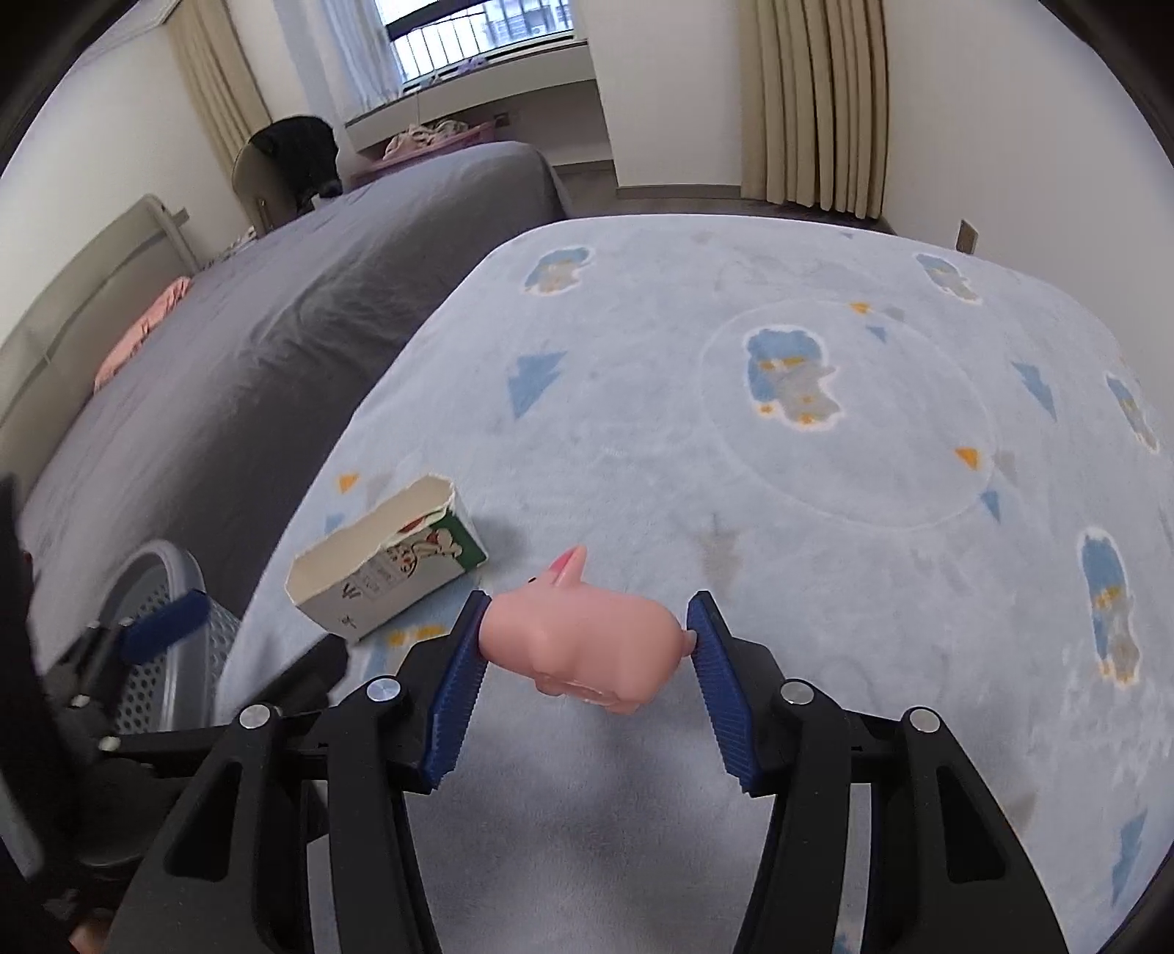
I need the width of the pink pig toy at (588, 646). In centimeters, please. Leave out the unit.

4.3

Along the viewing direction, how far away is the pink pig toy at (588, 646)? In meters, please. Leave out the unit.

0.099

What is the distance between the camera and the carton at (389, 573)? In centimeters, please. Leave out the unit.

16.6

